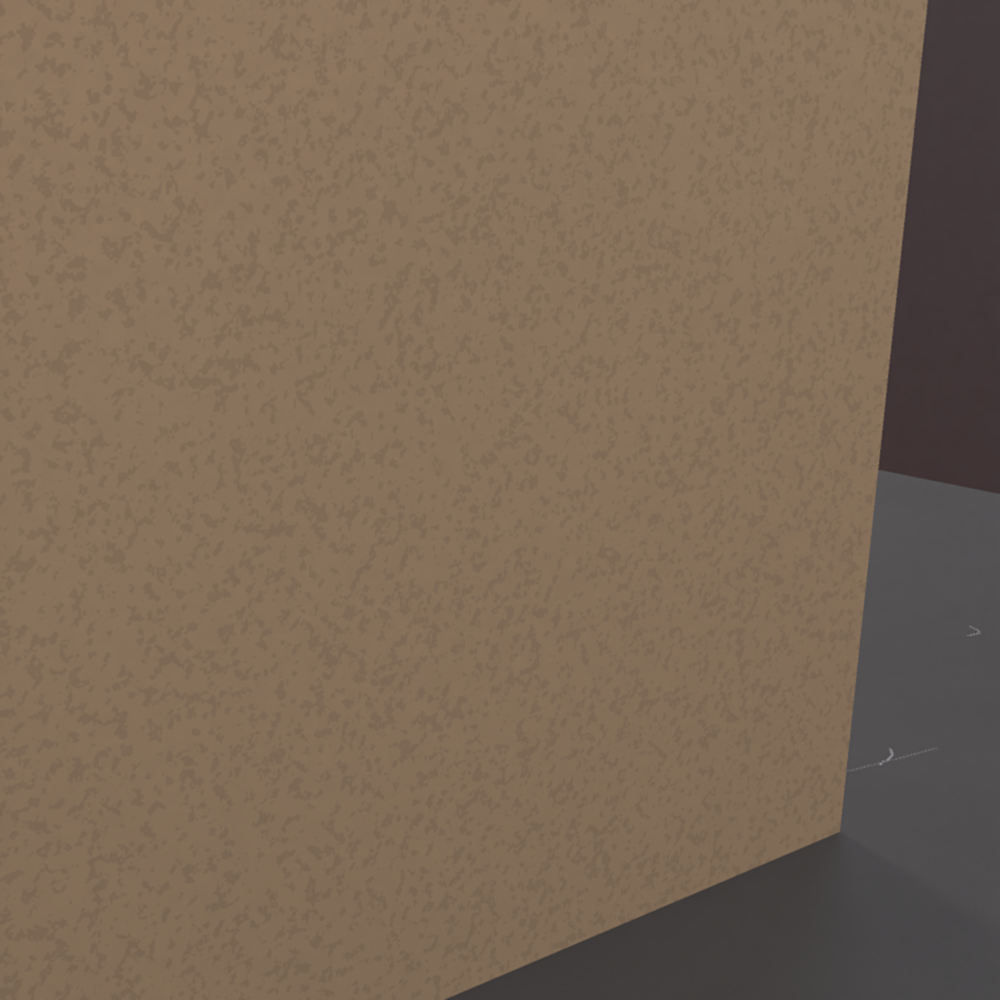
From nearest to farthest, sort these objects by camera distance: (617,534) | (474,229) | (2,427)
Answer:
(2,427) < (474,229) < (617,534)

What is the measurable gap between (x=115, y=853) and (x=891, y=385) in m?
2.38

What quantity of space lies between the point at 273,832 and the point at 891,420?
236.6cm

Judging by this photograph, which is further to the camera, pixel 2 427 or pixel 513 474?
pixel 513 474

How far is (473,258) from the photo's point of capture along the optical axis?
0.941 ft

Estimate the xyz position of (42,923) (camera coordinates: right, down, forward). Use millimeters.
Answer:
(-55, 51, 269)

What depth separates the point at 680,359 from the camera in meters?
0.32

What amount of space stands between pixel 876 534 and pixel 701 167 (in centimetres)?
22.8

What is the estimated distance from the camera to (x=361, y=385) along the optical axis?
0.918 feet

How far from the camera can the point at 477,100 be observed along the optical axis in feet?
0.92

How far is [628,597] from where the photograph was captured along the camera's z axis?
0.33m

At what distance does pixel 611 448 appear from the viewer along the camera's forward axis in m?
0.31

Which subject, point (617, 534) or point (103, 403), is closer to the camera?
point (103, 403)

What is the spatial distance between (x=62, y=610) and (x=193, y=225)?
4.7 centimetres

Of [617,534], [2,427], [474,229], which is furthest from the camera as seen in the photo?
[617,534]

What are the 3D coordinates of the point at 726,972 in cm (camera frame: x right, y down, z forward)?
(3.4, 7.0, 33.3)

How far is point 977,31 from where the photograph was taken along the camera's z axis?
95.92 inches

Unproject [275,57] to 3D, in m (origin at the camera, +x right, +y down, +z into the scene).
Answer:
(-0.026, -0.051, 0.258)

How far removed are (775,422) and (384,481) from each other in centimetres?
7.6

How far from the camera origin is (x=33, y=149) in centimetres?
24.0

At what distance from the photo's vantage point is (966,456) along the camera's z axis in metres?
2.57

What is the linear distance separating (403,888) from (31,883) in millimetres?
61
